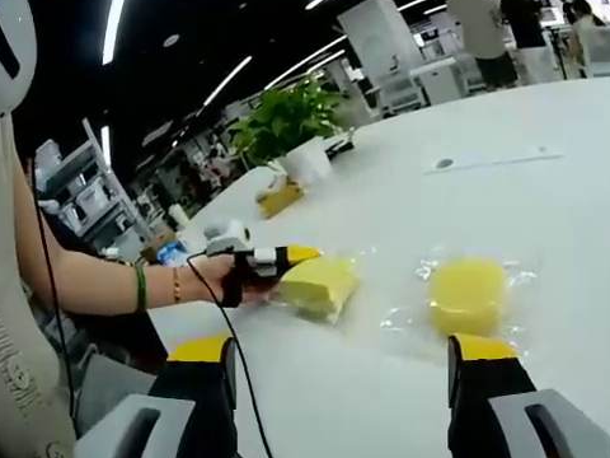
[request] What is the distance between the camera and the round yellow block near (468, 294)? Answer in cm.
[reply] 20
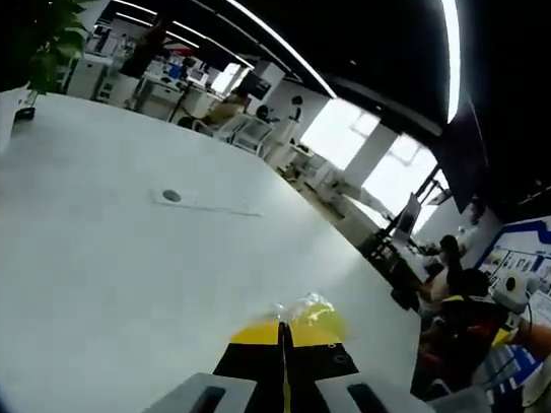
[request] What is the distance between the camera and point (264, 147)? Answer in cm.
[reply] 358
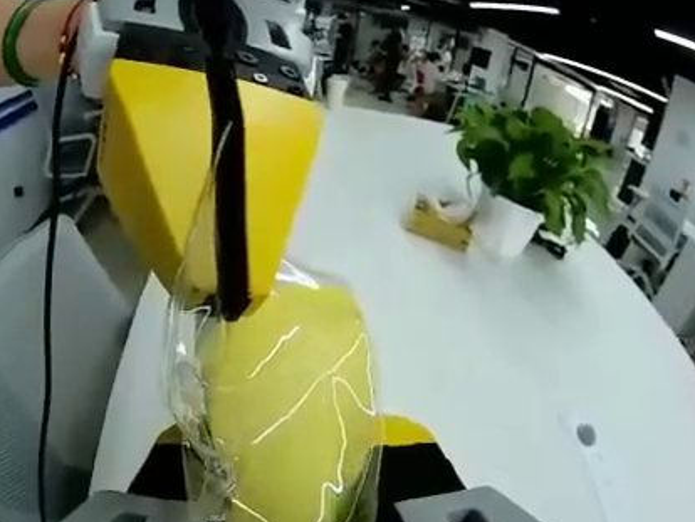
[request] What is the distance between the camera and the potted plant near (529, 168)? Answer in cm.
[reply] 55
